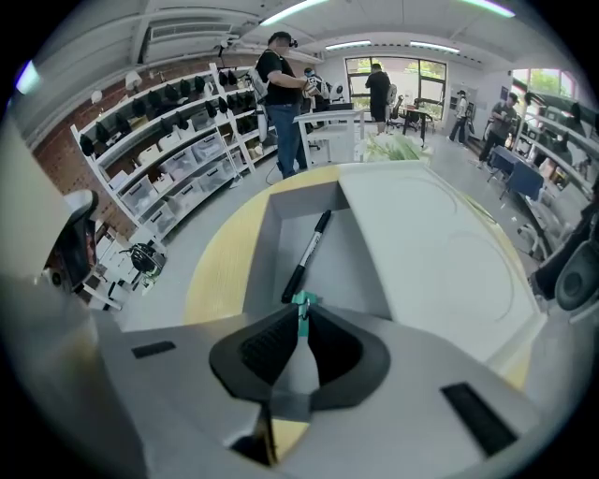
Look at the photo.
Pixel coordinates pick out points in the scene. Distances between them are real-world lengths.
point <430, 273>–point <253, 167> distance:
272.2 centimeters
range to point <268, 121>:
123.8 centimeters
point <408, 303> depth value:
6.7 centimeters
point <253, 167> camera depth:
229.7 centimeters
